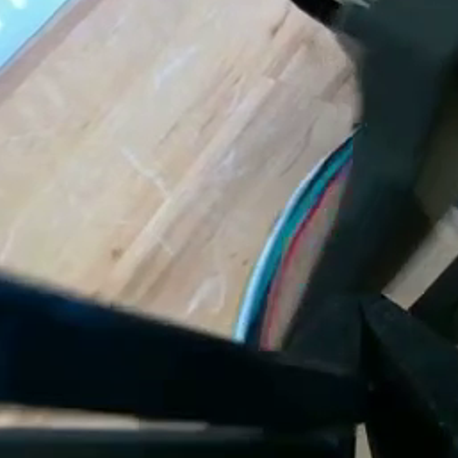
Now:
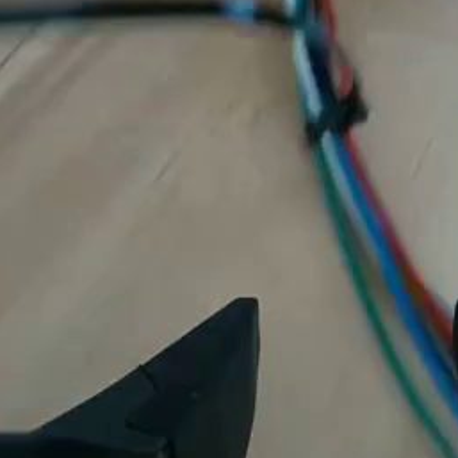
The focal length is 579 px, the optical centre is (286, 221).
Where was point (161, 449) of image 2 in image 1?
on the gripper
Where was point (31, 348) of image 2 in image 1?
out of view
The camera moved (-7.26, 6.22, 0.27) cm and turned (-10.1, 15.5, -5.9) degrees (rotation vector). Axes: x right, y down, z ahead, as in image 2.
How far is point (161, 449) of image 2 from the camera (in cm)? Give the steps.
In image 1: it moves with the camera, so can't triangulate
Depth by eye ~ 5.8 cm
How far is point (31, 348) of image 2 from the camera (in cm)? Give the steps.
In image 1: out of view, so can't triangulate
Depth by eye ~ 14.9 cm
